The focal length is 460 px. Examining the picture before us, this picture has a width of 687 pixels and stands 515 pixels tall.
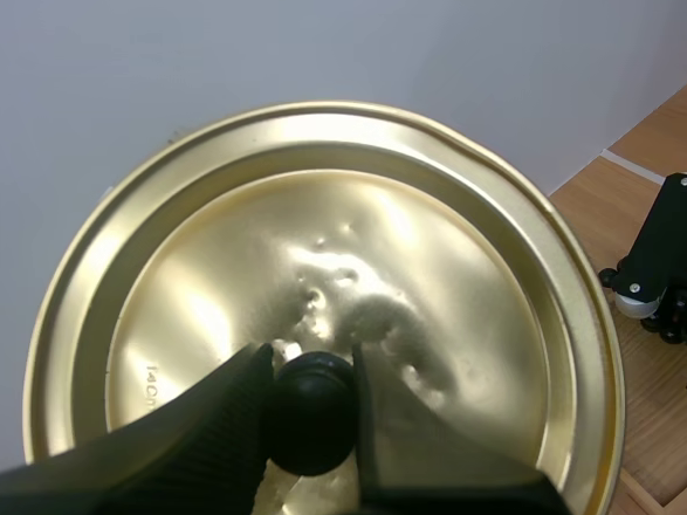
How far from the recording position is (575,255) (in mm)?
127

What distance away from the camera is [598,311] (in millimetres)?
127

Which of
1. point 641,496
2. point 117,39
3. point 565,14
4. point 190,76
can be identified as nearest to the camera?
point 117,39

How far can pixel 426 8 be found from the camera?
13.25 inches

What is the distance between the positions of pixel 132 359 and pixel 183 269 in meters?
0.032

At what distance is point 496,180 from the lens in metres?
0.131

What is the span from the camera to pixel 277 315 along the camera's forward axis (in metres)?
0.141

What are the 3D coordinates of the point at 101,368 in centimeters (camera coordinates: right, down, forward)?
(-7.5, 3.4, 14.5)

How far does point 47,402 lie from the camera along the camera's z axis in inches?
5.41

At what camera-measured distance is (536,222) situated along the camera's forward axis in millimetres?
130

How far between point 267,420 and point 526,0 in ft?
1.355

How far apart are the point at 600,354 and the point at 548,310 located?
18 millimetres

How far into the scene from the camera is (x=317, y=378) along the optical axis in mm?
114

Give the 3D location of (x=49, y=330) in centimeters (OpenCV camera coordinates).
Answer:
(-8.8, 2.2, 13.9)

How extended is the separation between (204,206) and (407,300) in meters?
0.070

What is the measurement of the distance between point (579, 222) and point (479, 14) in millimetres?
293

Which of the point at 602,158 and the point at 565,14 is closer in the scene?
the point at 565,14

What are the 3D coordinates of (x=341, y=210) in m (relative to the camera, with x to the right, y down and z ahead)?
(-0.001, -0.015, 0.143)

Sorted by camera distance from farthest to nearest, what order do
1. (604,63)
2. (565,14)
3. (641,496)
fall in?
(604,63) > (565,14) > (641,496)

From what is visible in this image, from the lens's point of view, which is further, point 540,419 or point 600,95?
point 600,95

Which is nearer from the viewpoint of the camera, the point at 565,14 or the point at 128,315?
the point at 128,315

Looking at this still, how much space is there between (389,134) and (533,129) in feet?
1.359

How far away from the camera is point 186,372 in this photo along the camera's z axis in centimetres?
14.3
